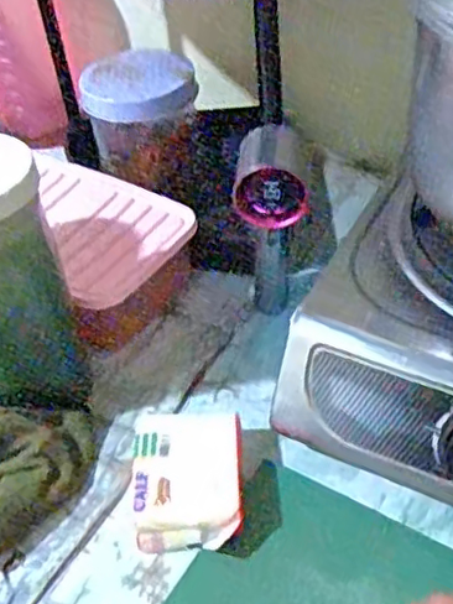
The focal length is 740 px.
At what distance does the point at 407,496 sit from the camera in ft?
1.679

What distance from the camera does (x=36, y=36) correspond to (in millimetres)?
876

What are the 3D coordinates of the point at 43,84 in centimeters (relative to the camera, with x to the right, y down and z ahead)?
(-22.0, -26.2, 90.8)

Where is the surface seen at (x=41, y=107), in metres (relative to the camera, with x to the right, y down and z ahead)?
(-0.224, -0.236, 0.911)

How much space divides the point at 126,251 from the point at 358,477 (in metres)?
0.268

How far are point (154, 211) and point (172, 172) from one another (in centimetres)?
8.4

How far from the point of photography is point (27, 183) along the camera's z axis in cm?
47.1

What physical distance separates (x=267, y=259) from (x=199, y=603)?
302 mm

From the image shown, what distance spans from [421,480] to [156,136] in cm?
41.5

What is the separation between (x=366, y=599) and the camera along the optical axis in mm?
462

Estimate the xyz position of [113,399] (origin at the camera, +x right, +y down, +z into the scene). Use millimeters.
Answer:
(-89, 77, 585)

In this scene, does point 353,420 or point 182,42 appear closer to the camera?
point 353,420

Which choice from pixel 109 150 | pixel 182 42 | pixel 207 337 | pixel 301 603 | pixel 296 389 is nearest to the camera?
pixel 301 603

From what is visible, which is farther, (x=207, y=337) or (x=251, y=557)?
(x=207, y=337)

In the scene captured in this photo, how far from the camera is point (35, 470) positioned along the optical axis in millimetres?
531

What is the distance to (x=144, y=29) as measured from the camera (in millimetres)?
861

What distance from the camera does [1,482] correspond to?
1.715 ft

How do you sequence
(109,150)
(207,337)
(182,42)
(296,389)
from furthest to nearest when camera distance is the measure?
(182,42) > (109,150) > (207,337) > (296,389)

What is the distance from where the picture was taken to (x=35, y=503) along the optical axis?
1.701 ft

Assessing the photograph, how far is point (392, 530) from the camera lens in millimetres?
492

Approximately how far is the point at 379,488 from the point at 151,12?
0.606 m

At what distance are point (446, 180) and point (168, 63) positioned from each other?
1.054 ft

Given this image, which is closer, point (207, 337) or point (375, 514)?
point (375, 514)
